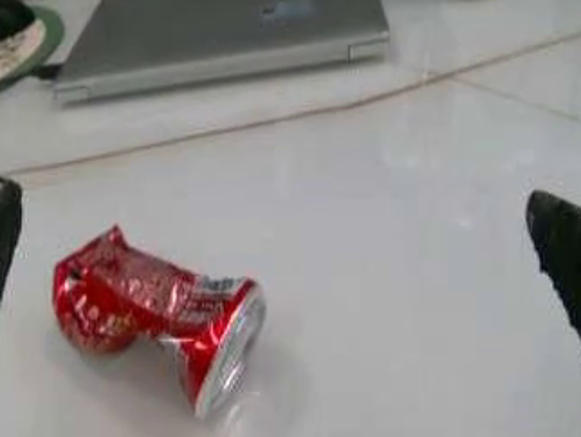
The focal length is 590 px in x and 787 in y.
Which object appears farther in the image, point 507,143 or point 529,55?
point 529,55

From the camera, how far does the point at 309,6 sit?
55.4cm

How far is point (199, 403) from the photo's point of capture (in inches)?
10.53

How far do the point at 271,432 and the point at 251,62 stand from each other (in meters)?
0.287

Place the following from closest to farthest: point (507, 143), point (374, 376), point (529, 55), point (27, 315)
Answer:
point (374, 376)
point (27, 315)
point (507, 143)
point (529, 55)

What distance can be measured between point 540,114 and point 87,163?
1.107 feet

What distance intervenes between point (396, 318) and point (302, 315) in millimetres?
50

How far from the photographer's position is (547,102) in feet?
1.447

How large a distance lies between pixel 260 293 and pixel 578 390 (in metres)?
0.147

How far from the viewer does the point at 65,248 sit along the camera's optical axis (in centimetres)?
38.9

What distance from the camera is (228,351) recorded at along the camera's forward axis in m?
0.266

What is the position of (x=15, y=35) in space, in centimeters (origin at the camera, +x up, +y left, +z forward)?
(16.3, 32.6, 65.3)

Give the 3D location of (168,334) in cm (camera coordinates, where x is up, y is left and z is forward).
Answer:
(-4.1, 5.7, 27.0)

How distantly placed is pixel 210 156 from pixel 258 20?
0.492 ft

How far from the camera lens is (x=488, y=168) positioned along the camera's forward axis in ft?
1.308

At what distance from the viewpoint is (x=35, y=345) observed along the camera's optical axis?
332 mm

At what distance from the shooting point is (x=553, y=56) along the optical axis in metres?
0.480

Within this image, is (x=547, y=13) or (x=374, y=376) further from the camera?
(x=547, y=13)

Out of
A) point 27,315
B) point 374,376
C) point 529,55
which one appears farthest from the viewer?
point 529,55

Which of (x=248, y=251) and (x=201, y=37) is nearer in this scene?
(x=248, y=251)

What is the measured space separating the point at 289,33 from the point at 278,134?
0.103 m

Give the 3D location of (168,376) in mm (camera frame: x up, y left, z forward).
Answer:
(-63, 66, 310)

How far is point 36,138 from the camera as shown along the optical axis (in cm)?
49.2
